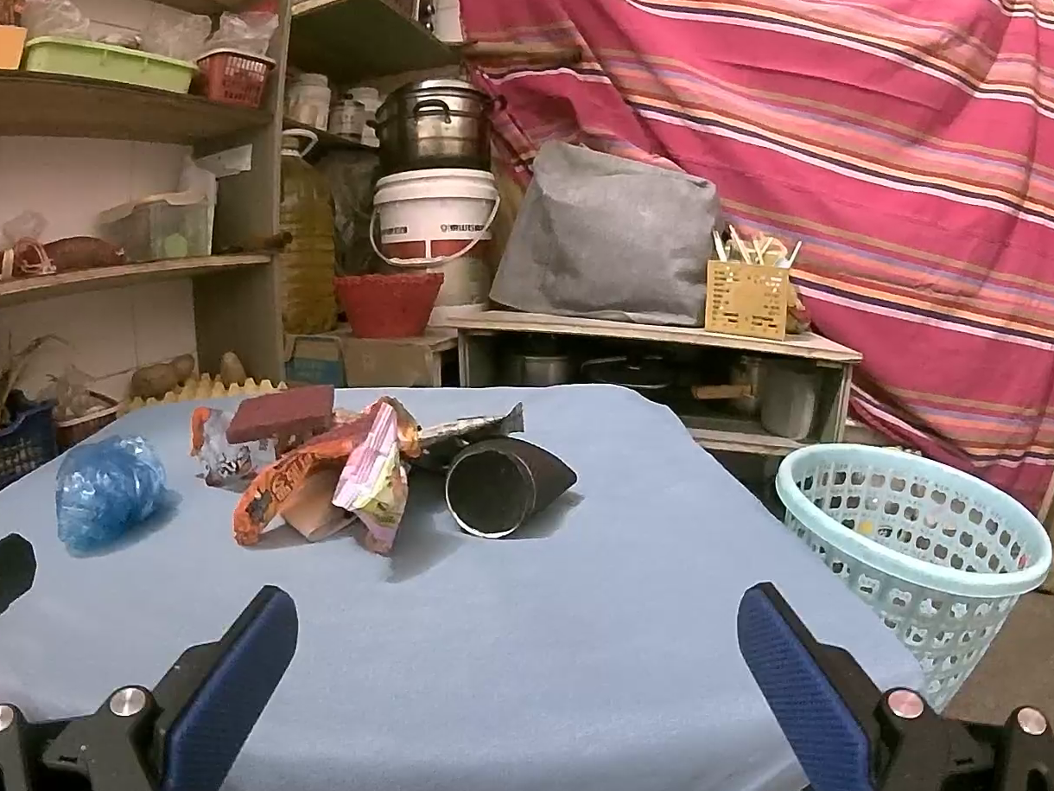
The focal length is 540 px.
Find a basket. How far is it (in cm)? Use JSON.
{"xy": [384, 306], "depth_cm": 99.1}
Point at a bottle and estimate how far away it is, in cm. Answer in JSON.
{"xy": [303, 213], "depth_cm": 106.5}
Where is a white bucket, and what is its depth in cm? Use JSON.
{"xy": [433, 216], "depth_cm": 112.0}
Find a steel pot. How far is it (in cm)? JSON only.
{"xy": [433, 123], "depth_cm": 104.9}
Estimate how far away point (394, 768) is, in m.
0.17
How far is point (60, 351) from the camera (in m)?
0.70
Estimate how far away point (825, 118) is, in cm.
95.5
